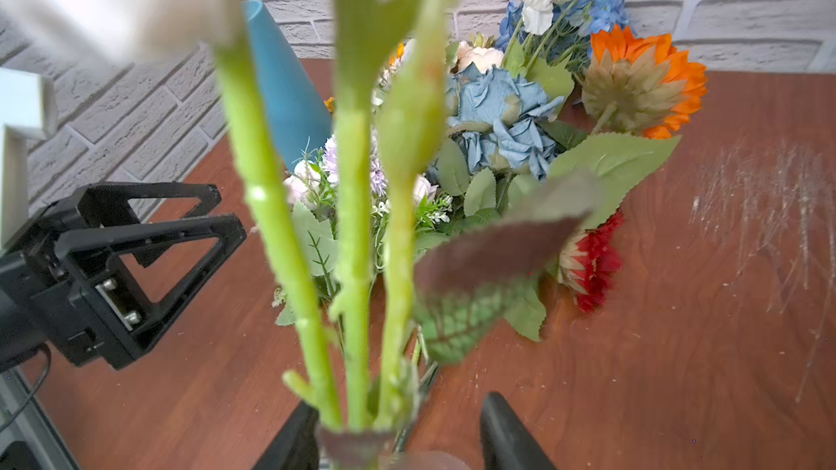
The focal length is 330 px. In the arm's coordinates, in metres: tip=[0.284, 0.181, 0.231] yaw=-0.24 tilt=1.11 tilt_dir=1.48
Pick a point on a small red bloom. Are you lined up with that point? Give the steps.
Small red bloom: pixel (589, 260)
Spot straight below the gripper: (405, 413)
Error right in the image: about 0.111 m
Error up in the image: about 0.133 m
Image right, in the arm's axes = (cos(yaw), sin(yaw)) = (cos(-0.24), sin(-0.24)) = (0.971, -0.238)
Image up, in the arm's axes = (-sin(yaw), cos(yaw)) = (0.238, 0.971)
Move = error right * image right + error up * image up = 0.111 * (0.971, -0.238) + 0.133 * (0.238, 0.971) = (0.139, 0.103) m
New position = tip + move = (0.284, 0.181) + (0.139, 0.103) = (0.423, 0.284) m
Length of the move = sqrt(0.139^2 + 0.103^2) = 0.173 m
Lined up (within 0.02 m)? 0.173 >= 0.02, so no
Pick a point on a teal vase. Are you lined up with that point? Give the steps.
Teal vase: pixel (297, 112)
Spot straight below the gripper: (405, 413)
Error right in the image: about -0.187 m
Error up in the image: about 0.355 m
Image right, in the arm's axes = (cos(yaw), sin(yaw)) = (cos(-0.24), sin(-0.24)) = (0.971, -0.238)
Image up, in the arm's axes = (-sin(yaw), cos(yaw)) = (0.238, 0.971)
Move = error right * image right + error up * image up = -0.187 * (0.971, -0.238) + 0.355 * (0.238, 0.971) = (-0.097, 0.389) m
New position = tip + move = (0.284, 0.181) + (-0.097, 0.389) = (0.187, 0.570) m
Length of the move = sqrt((-0.097)^2 + 0.389^2) = 0.401 m
Lined up (within 0.02 m)? 0.401 >= 0.02, so no
